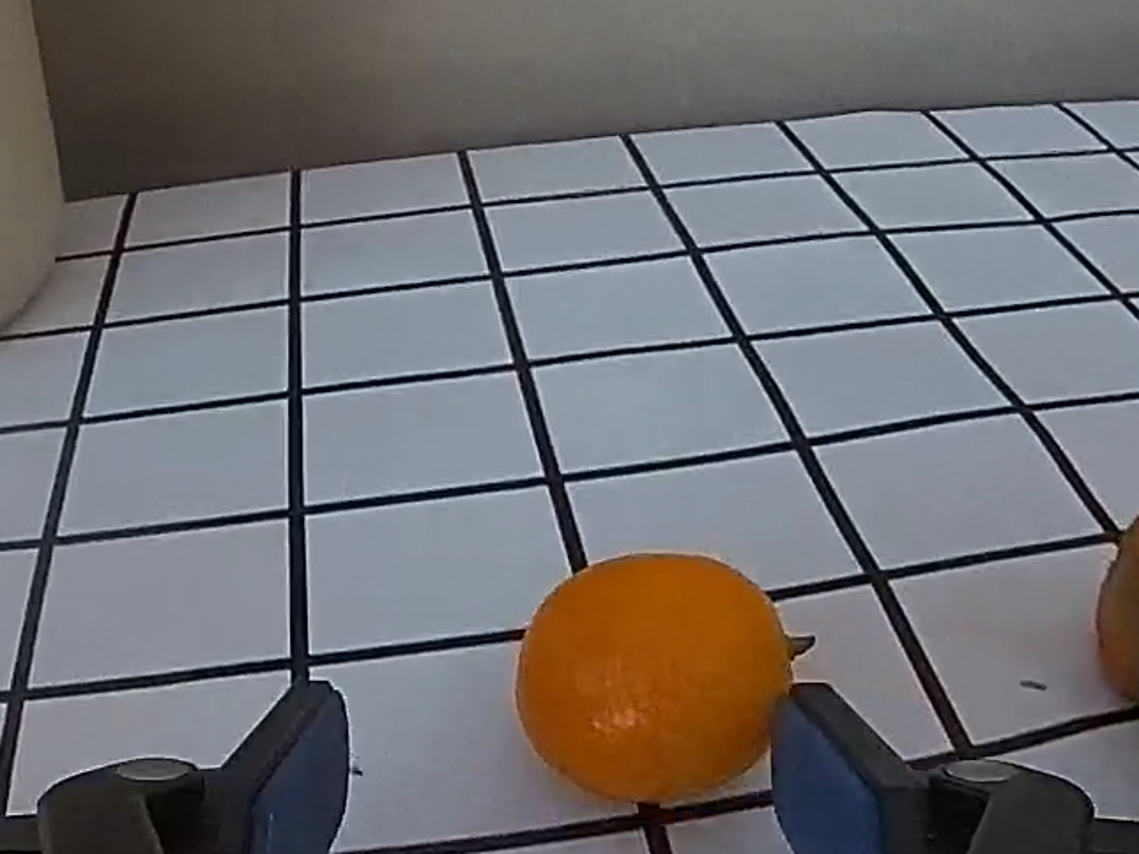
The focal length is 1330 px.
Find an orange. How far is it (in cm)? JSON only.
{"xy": [653, 660], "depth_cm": 15.9}
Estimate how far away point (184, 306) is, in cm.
29.9
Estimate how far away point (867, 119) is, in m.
0.383
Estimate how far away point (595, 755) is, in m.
0.164
